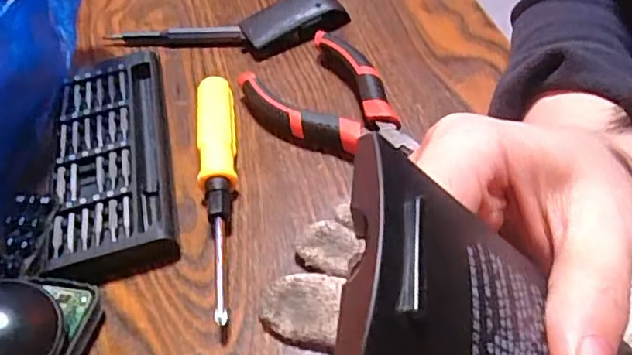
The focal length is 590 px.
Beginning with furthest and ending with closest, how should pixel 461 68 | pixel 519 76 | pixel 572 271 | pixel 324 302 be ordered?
pixel 461 68 > pixel 324 302 > pixel 519 76 > pixel 572 271

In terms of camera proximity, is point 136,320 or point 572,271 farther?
point 136,320

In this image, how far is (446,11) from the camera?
15.81 inches

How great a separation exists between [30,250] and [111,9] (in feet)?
0.717

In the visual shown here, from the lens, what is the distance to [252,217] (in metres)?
0.312

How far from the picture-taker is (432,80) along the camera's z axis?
1.168ft

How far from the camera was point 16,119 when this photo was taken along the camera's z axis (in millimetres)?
329

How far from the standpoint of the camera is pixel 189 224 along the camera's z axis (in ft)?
1.039

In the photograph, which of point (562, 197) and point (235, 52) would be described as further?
point (235, 52)

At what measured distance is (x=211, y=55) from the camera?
1.333 ft

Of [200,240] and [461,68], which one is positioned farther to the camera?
[461,68]

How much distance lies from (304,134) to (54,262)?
140 mm

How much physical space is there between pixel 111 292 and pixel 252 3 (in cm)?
23.3

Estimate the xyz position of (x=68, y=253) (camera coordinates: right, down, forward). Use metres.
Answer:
(-0.119, 0.037, 0.298)

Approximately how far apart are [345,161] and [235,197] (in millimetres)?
62

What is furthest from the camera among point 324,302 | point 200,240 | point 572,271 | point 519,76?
point 200,240

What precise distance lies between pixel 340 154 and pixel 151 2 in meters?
0.218

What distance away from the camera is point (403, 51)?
380mm

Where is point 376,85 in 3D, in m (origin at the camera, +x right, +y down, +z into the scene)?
(0.035, -0.054, 0.343)

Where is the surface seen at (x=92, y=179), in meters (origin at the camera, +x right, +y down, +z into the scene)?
(-0.120, 0.001, 0.333)

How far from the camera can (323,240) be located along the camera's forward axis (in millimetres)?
286

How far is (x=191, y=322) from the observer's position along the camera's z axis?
27.9cm

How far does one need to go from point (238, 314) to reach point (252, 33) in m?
0.196
